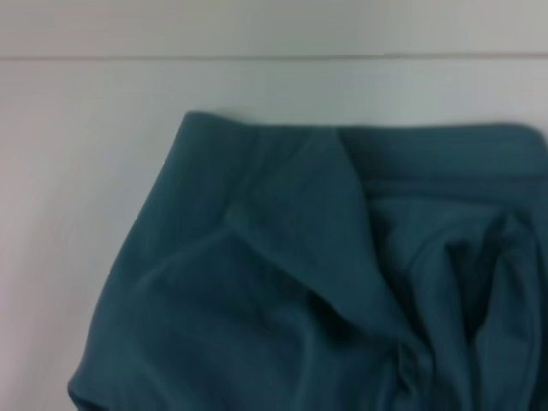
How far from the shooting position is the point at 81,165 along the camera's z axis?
0.434 meters

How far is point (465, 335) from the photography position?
26.5 centimetres

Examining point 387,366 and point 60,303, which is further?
point 60,303

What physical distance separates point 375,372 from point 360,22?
24.1cm

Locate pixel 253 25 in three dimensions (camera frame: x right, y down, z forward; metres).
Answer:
(-0.020, -0.145, 0.415)

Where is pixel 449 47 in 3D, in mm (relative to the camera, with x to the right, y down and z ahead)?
(109, -103, 336)

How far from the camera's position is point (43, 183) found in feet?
1.464

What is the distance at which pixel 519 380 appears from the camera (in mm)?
248

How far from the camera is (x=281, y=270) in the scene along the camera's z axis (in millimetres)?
314

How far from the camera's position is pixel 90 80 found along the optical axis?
1.546 feet

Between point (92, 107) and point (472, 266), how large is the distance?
1.120 feet

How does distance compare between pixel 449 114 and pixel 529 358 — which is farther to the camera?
pixel 449 114

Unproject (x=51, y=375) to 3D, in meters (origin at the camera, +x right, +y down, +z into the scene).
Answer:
(-0.158, 0.117, 0.366)

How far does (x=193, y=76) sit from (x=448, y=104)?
0.203 meters

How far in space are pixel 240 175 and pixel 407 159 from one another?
0.366 ft

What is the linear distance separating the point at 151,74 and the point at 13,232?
176 mm

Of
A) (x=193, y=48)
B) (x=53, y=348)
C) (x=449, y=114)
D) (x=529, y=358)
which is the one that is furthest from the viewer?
(x=193, y=48)

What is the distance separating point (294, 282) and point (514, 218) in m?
0.125

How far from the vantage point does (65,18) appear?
1.722 ft

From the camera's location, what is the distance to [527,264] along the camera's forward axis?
26.5cm

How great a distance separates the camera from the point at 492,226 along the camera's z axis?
27.8 cm

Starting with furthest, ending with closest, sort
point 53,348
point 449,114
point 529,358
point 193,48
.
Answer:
point 193,48
point 53,348
point 449,114
point 529,358
